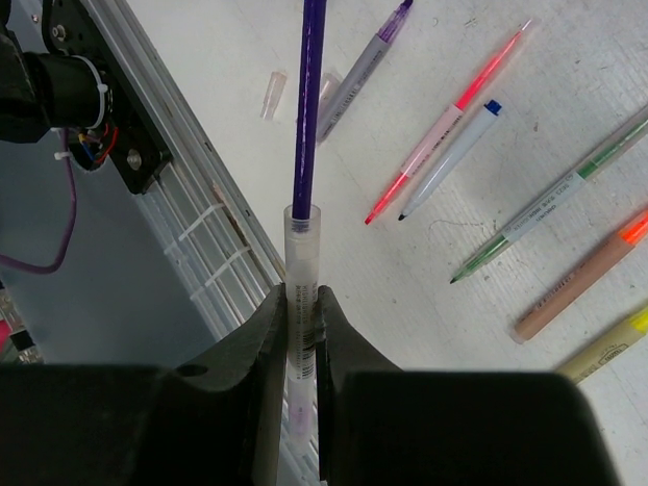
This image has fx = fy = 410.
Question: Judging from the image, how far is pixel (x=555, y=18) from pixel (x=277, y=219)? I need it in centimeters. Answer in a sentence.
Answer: Going straight from pixel (x=555, y=18) to pixel (x=277, y=219) covers 21.6 cm.

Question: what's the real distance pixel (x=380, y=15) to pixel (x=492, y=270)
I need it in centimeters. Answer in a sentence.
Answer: As the crow flies, pixel (x=380, y=15) to pixel (x=492, y=270) is 16.8 cm.

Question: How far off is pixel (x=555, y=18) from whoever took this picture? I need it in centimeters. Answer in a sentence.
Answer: Pixel (x=555, y=18) is at a depth of 20.1 cm.

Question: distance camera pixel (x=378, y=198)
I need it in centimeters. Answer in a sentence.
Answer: Pixel (x=378, y=198) is at a depth of 27.5 cm.

